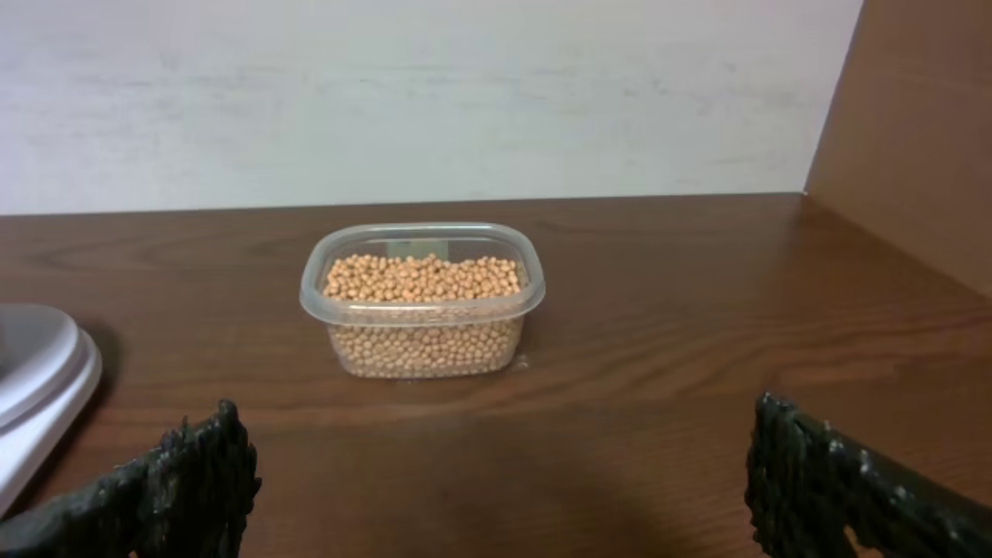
What lateral offset do the fingertips have to make up to be aligned with the white scale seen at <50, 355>?
A: left 0.27 m B: right 0.27 m
Answer: A
How far must you still advance to be level with the white scale?
A: 0.18 m B: 0.09 m C: 0.39 m
Answer: A
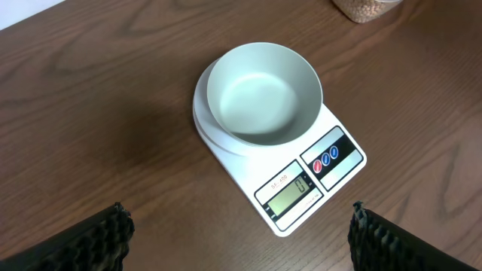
What lateral offset do the fingertips have to make up to be aligned with the white scale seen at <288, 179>?
A: right 0.05 m B: left 0.05 m
Answer: A
How far must you still advance to be level with the white scale?
A: 0.17 m B: 0.10 m C: 0.06 m D: 0.03 m
Answer: A
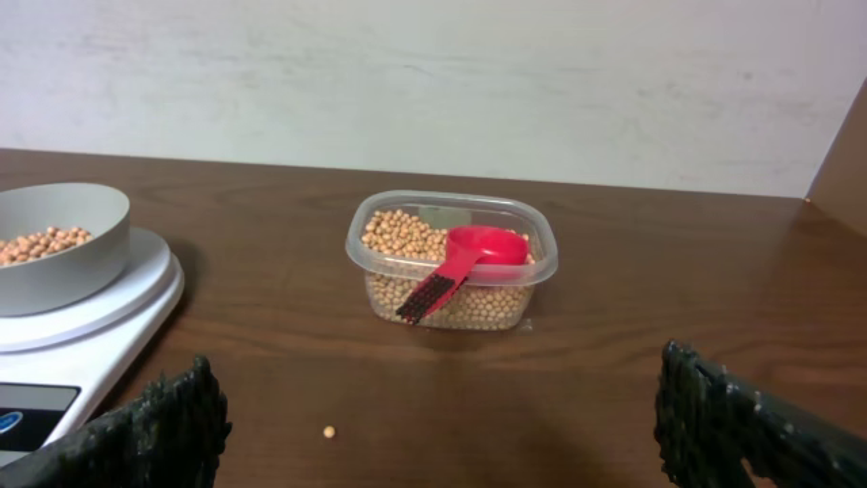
What lateral offset do the fingertips have to make up to be aligned with the bowl seen at <46, 282>?
A: right 0.24 m B: left 0.24 m
Answer: B
How far must you still advance to be level with the red scoop seen at <485, 239>?
A: 0.25 m B: 0.12 m
Answer: A
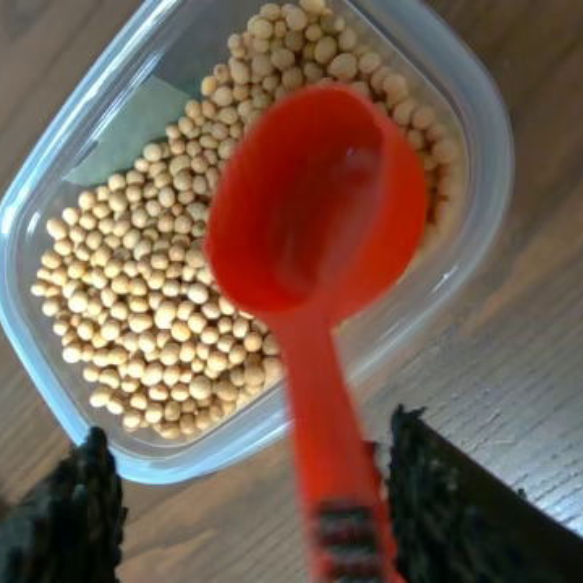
What lateral offset do the fingertips have to make up to be aligned with the scoop handle? I need it in meters. Round it.
Answer: right 0.02 m
How far must you still advance to be level with the scoop handle?
A: 0.01 m B: 0.03 m C: 0.02 m D: 0.06 m
Answer: B
